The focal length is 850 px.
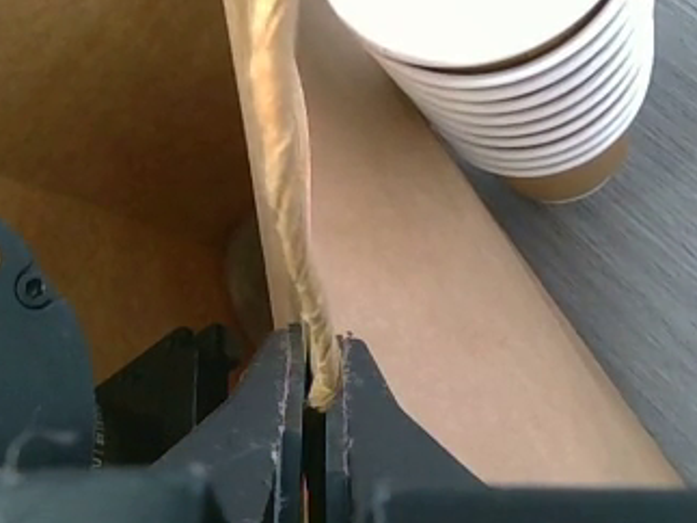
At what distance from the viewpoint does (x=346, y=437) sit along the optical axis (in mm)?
97

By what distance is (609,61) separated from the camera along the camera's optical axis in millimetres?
237

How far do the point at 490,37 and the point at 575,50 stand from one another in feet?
0.08

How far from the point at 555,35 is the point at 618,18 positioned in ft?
0.08

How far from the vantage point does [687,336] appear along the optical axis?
371 millimetres

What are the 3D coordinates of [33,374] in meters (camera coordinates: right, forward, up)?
(-0.039, 0.104, -0.014)

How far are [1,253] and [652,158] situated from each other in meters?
0.34

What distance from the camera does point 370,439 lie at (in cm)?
9.6

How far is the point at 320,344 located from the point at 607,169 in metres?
0.29

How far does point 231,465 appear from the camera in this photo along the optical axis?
0.09m

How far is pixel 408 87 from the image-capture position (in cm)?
24.5

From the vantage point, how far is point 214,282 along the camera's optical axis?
38.1 cm

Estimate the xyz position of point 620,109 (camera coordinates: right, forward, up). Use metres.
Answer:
(0.092, 0.285, 0.051)

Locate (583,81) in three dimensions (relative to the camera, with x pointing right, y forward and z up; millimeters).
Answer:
(66, 236, 50)

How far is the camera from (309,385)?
125 mm

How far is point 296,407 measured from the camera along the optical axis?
0.11 meters
